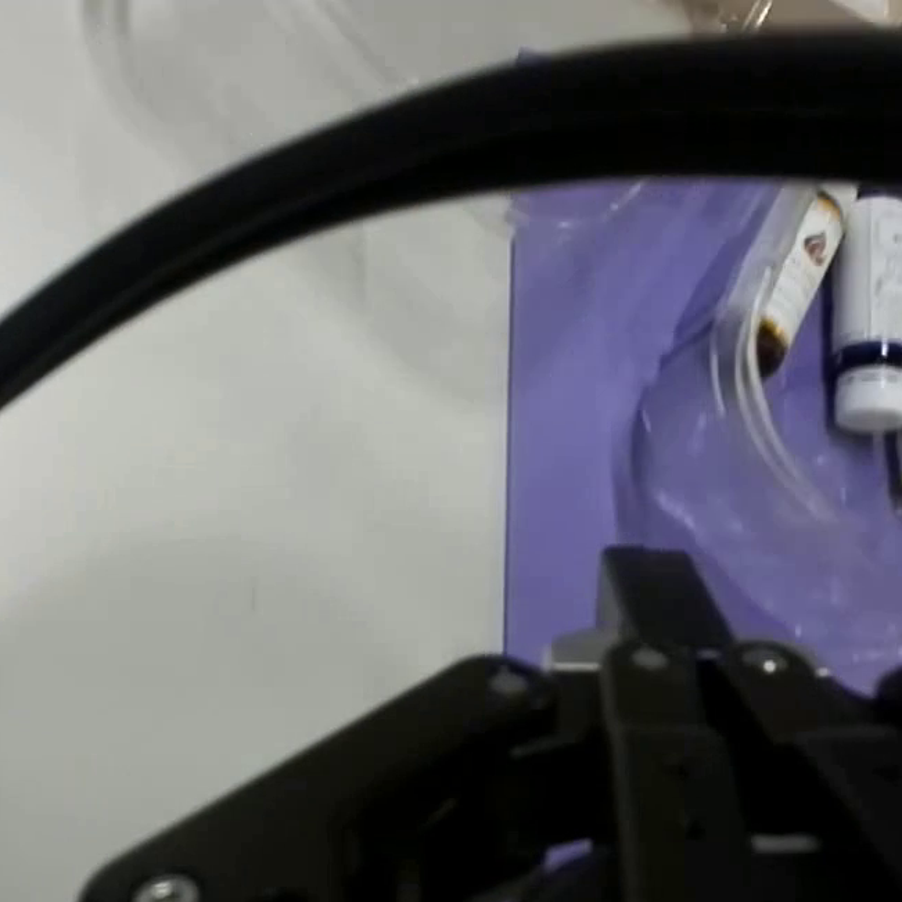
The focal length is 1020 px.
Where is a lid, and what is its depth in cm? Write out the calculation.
Location: (872, 390)
Edges: (872, 366), (872, 434)
Apparent size = 434 - 366 = 68 px
Physical size: about 2.1 cm
Depth = focal length * physical size / apparent size = 1020 * 2.1 / 68 = 31.5 cm
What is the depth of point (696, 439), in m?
0.285
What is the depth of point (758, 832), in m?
0.109
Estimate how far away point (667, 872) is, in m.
0.082
